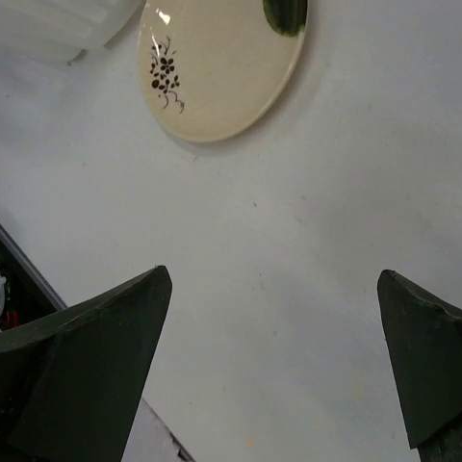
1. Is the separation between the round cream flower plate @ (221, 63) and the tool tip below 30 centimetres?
yes
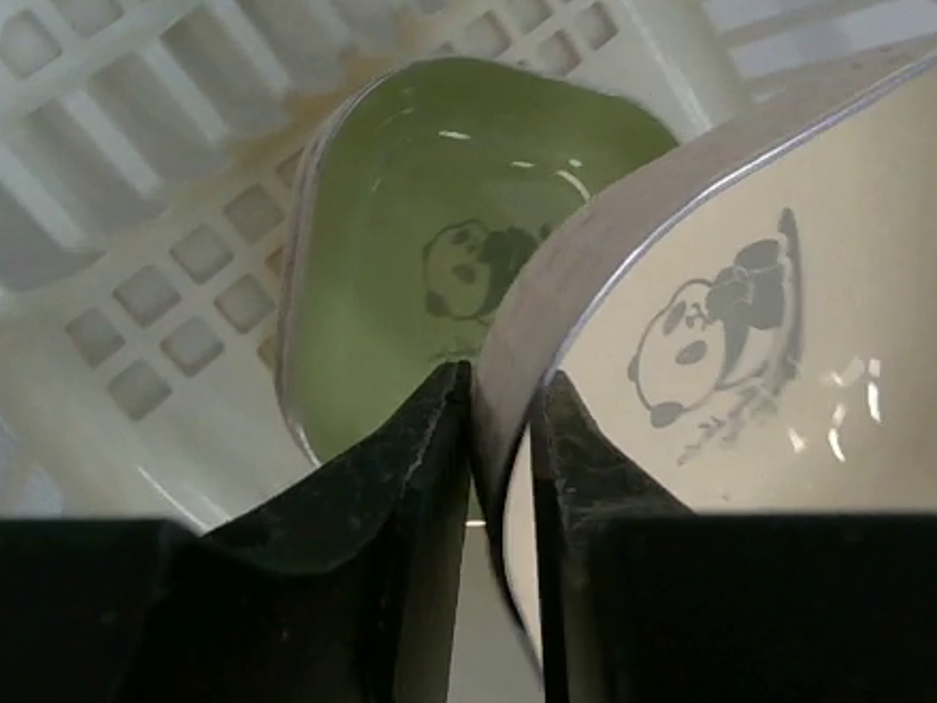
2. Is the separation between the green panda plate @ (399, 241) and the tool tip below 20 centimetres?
yes
